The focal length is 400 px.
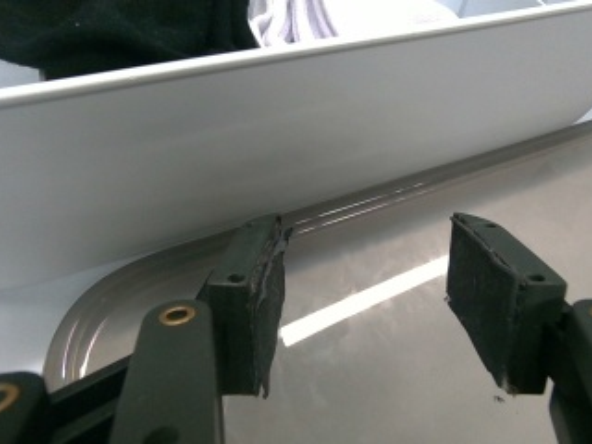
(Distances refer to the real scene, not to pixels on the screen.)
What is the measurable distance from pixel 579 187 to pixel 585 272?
47 mm

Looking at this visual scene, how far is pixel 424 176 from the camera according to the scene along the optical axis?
16.7 cm

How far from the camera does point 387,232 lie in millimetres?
155

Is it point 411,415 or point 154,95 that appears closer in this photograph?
point 154,95

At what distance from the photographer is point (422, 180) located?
0.167m

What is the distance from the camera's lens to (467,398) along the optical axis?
0.122m

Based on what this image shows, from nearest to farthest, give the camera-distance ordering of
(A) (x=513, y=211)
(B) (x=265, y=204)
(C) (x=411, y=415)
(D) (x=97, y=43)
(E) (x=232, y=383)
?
(E) (x=232, y=383)
(D) (x=97, y=43)
(C) (x=411, y=415)
(B) (x=265, y=204)
(A) (x=513, y=211)

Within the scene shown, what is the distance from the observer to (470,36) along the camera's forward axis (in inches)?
4.23

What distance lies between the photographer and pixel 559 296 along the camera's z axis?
0.060 metres

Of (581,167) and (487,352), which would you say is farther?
(581,167)

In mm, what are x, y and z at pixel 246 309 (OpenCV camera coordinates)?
(-8, 15, 68)

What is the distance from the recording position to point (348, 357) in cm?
12.7

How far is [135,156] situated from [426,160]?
0.363 feet

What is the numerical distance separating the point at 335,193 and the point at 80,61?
9.1 cm

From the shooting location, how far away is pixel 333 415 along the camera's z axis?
0.118 m

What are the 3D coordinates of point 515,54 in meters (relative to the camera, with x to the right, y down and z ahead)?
(0.070, -0.054, 0.123)

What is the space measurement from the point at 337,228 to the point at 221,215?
4.5 centimetres
